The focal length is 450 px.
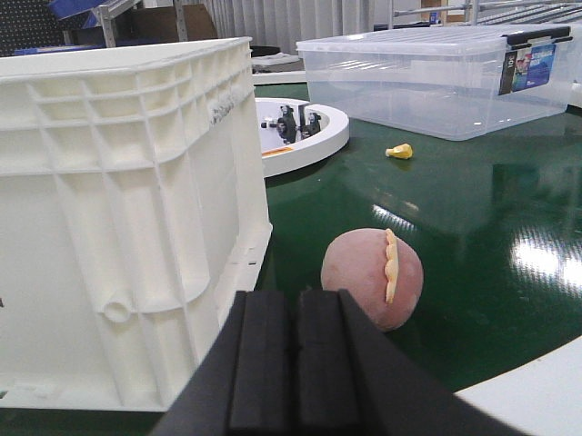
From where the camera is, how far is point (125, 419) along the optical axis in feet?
0.99

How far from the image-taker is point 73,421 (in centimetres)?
30.4

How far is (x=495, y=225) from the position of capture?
1.691 ft

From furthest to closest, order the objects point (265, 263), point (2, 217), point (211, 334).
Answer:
point (265, 263), point (211, 334), point (2, 217)

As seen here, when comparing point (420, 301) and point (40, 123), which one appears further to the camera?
point (420, 301)

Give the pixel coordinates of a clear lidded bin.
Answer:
(436, 82)

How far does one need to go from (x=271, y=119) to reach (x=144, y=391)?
0.96 meters

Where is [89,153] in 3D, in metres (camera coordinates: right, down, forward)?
(-0.106, -0.026, 0.236)

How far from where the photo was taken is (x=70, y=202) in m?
0.25

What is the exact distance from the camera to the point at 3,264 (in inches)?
10.66

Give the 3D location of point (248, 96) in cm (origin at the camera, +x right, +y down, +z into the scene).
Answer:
(-4.3, -10.8, 44.9)

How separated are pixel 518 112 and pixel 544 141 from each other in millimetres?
124

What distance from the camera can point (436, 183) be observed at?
651 mm

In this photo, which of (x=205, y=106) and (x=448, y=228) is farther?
(x=448, y=228)

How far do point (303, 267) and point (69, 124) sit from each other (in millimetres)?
287

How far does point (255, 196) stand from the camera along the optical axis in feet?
1.61

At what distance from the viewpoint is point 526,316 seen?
364mm
